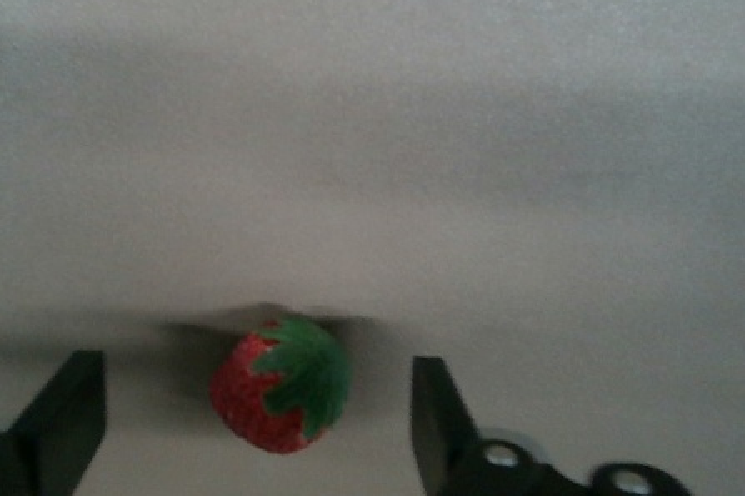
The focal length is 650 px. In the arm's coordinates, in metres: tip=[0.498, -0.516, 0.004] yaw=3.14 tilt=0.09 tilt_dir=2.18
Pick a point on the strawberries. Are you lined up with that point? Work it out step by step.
Strawberries: at (280, 383)
Where the gripper would land: (258, 402)
Gap right in the picture ~ 0.006 m
Gap up in the picture ~ 0.014 m
Picture right, in the arm's axes = (cos(yaw), sin(yaw)) = (cos(3.14), sin(3.14)) = (-1.000, 0.002)
Picture up, in the arm's axes = (-sin(yaw), cos(yaw)) = (-0.002, -1.000)
Move = gap right * picture right + gap up * picture up = 0.006 * (-1.000, 0.002) + 0.014 * (-0.002, -1.000) = (-0.006, -0.014) m
New position = tip + move = (0.498, -0.516) + (-0.006, -0.014) = (0.492, -0.530) m
Length of the move = sqrt((-0.006)**2 + (-0.014)**2) = 0.015 m
Lined up (within 0.02 m)? 0.015 < 0.02, so yes
